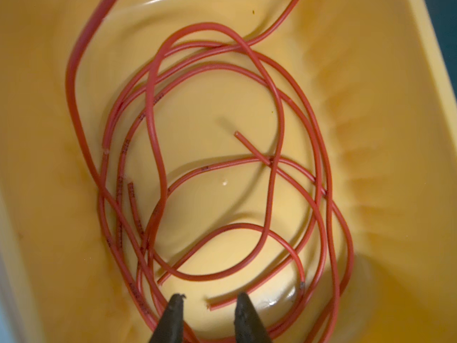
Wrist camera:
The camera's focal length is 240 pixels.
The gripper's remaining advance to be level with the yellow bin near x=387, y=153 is 4.0 centimetres.
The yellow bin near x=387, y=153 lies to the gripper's right.
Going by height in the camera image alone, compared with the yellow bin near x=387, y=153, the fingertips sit lower.
